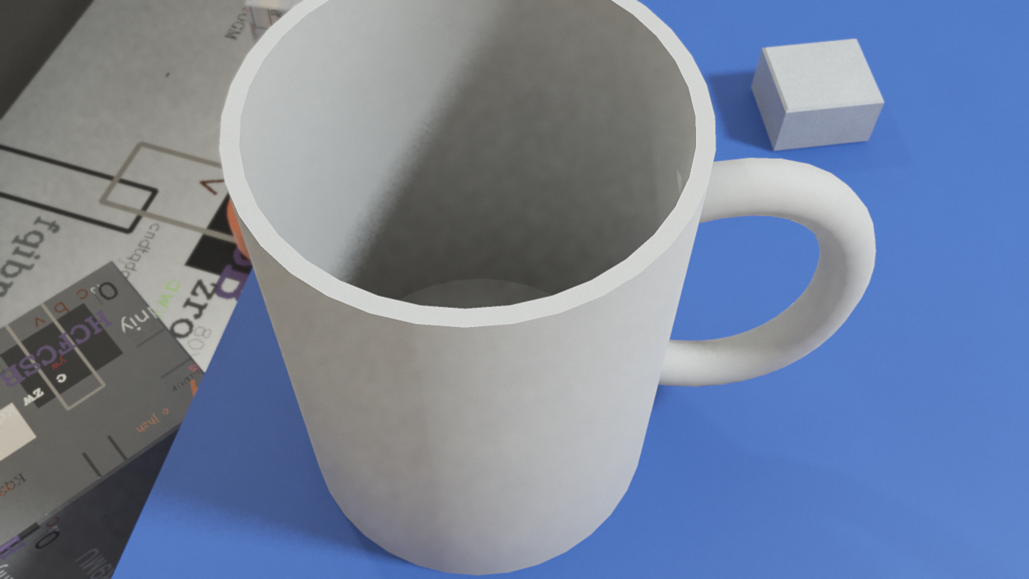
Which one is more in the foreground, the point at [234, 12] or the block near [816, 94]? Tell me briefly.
The block near [816, 94] is in front.
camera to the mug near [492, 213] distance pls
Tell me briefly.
0.252 m, roughly.
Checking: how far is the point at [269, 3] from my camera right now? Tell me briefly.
Its depth is about 0.591 m.
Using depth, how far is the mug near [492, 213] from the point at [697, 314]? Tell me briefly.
roughly 0.060 m
